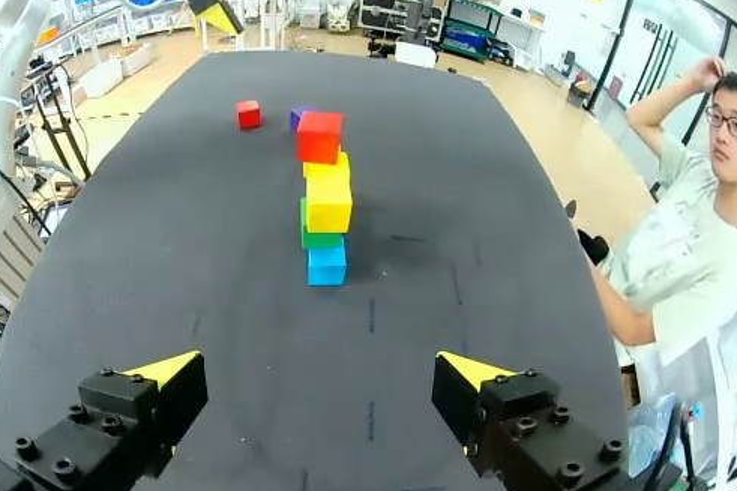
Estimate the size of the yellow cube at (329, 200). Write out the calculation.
Actual span ≈ 4.0 cm
Edge pixels: (329, 176), (329, 231)
Span in the image = 231 - 176 = 55 px
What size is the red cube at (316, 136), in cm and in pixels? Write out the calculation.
Actual span ≈ 3.0 cm
Edge pixels: (297, 136), (339, 138)
Span in the image = √((339 - 297)² + (138 - 136)²) = 42 px
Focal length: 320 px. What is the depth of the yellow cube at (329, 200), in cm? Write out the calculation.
Depth = focal length · actual span / span in the image = 320 · 4.0 / 55 = 23.3 cm
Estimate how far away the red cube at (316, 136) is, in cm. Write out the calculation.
Depth = focal length · actual span / span in the image = 320 · 3.0 / 42 = 22.9 cm
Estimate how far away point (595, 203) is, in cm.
155.9
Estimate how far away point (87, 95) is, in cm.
194.1
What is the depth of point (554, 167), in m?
1.731
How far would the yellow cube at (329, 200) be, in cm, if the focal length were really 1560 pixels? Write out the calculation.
Depth = focal length · actual span / span in the image = 1560 · 4.0 / 55 = 113.5 cm
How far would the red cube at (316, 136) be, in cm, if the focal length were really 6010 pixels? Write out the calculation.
Depth = focal length · actual span / span in the image = 6010 · 3.0 / 42 = 429.3 cm
